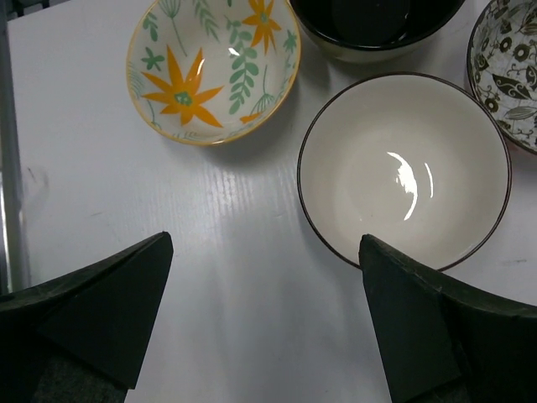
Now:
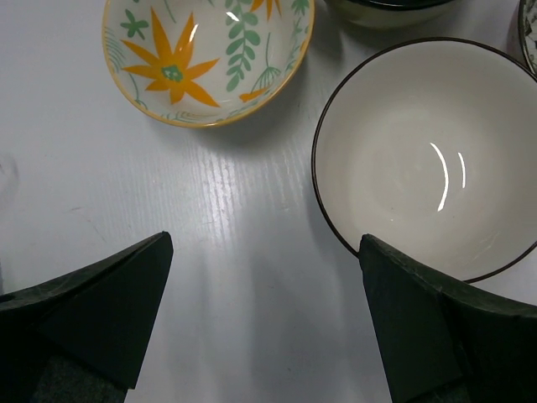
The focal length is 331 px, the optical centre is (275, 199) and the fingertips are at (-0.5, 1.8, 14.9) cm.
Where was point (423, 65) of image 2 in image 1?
[392, 94]
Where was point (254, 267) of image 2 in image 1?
[251, 266]
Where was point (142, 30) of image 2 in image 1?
[158, 63]
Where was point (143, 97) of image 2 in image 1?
[157, 119]
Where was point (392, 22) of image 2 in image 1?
[368, 58]
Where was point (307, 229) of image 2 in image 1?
[298, 234]
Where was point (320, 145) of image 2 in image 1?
[304, 160]
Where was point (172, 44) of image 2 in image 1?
[183, 75]
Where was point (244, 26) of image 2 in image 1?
[245, 59]
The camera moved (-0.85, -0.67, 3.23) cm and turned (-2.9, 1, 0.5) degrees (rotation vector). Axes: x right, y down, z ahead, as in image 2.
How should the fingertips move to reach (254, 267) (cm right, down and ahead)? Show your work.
Same point in image 1: (251, 266)
Lens distortion: small
Corrected for the turn = (251, 266) rotated by (2.9, -1, -0.5) degrees = (246, 249)
Parallax in y = 249 − 267 = -18 px
Pixels from centre = 249 − 199 = 50 px
Depth = (focal length × move down − pixels from centre × move ahead) / parallax = (331 × (-0.67) − 50 × 3.23) / (-18) = (-221.77 − 161.5) / (-18) = -383.27 / (-18) = 21.3 cm
Right of the camera = (x − centre x) × depth / focal length = (254 − 275) × 21.3 / 331 = -1.4 cm
Down from the camera = (y − centre y) × depth / focal length = (267 − 199) × 21.3 / 331 = 4.4 cm
From the fingertips = (right, down, depth) − fingertips = (-1.4, 4.4, 21.3) − (-0.5, 1.8, 14.9) = (-0.9, 2.6, 6.4) cm
Between the fingers? no
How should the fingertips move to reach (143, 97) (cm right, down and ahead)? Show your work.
Same point in image 1: (157, 119)
Lens distortion: small
Corrected for the turn = (157, 119) rotated by (2.9, -1, -0.5) degrees = (148, 102)
Parallax in x = 148 − 143 = 5 px, too small to triangulate
Estimated depth ≈ 18.7 cm
Right of the camera = (x − centre x) × depth / focal length = (143 − 275) × 18.7 / 331 = -7.5 cm
Down from the camera = (y − centre y) × depth / focal length = (97 − 199) × 18.7 / 331 = -5.8 cm
From the fingertips = (right, down, depth) − fingertips = (-7.5, -5.8, 18.7) − (-0.5, 1.8, 14.9) = (-7.0, -7.6, 3.8) cm
Between the fingers? no
